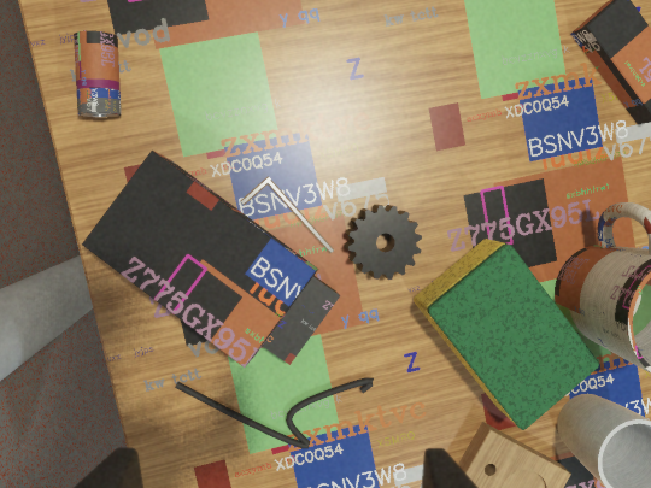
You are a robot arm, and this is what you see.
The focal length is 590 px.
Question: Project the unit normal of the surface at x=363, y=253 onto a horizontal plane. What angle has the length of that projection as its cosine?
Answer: 90°

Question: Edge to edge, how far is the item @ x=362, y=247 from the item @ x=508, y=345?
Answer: 2.2 cm

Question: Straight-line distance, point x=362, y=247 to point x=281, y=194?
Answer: 6.6 cm

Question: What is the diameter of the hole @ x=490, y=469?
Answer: 0.9 cm

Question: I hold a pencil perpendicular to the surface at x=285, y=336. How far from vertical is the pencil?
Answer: 0°

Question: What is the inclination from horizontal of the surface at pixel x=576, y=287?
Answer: 87°

